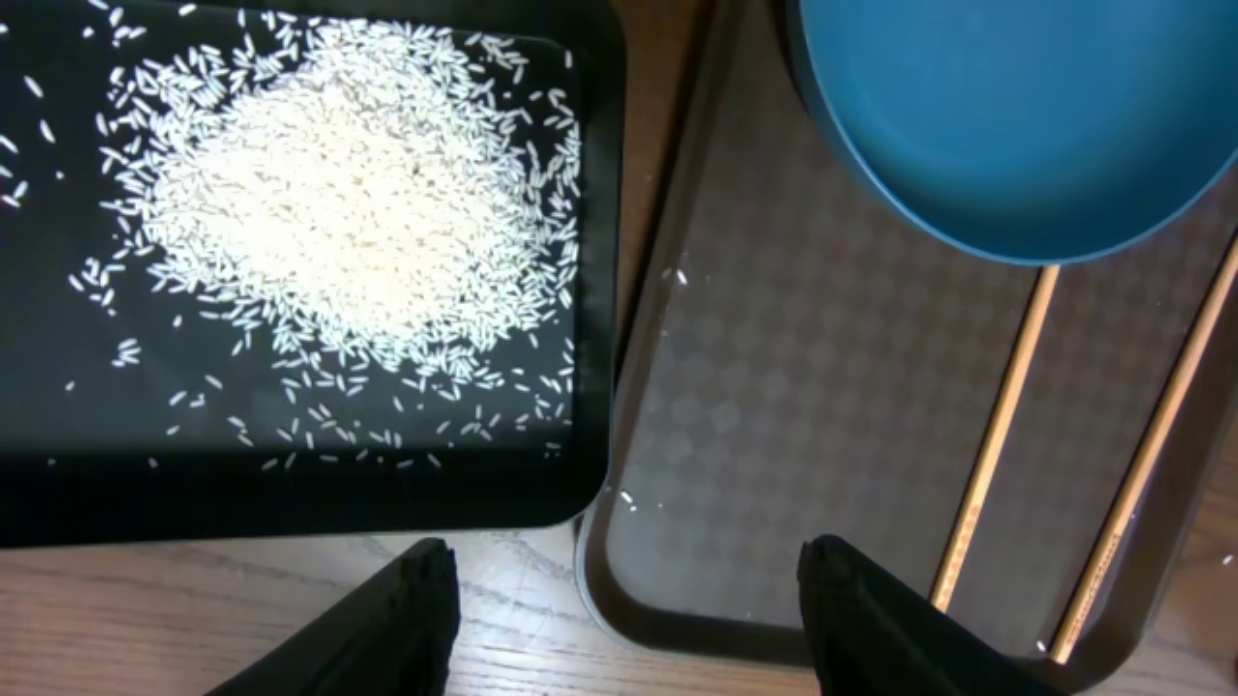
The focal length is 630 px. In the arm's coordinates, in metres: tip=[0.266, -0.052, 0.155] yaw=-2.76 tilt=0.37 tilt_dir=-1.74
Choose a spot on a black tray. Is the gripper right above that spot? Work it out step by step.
Black tray: pixel (291, 482)
Where the gripper would land: (542, 376)
Error right in the image ≈ -0.096 m
Error up in the image ≈ -0.038 m
Image right, in the arm's axes = (cos(yaw), sin(yaw)) = (cos(-2.76), sin(-2.76)) = (-0.928, -0.372)
Image up, in the arm's axes = (-sin(yaw), cos(yaw)) = (0.372, -0.928)
Move = error right × image right + error up × image up = -0.096 × (-0.928, -0.372) + (-0.038) × (0.372, -0.928) = (0.075, 0.071) m
Target = tip + move = (0.266, -0.052) + (0.075, 0.071) = (0.341, 0.019) m
Length of the move = √(0.075² + 0.071²) = 0.103 m
Lined up (within 0.02 m)? 0.103 ≥ 0.02, so no
